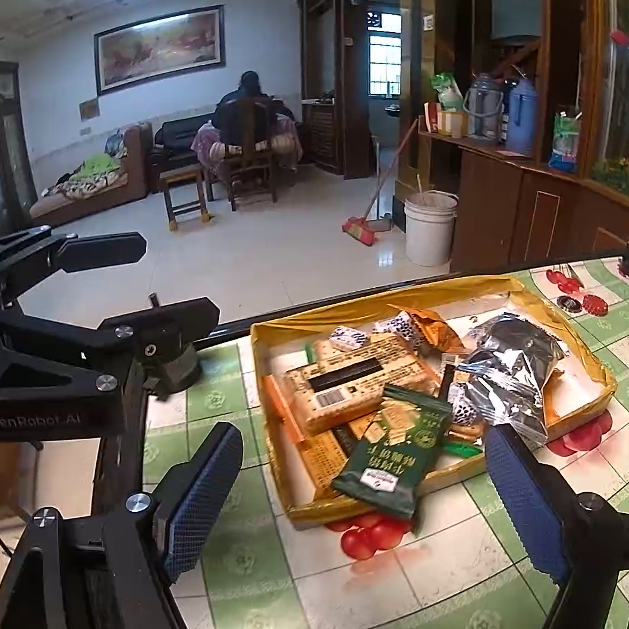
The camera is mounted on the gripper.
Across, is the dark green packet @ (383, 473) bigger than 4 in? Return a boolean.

false

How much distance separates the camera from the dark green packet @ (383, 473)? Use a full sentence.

The dark green packet @ (383, 473) has a depth from the camera of 8.2 in.

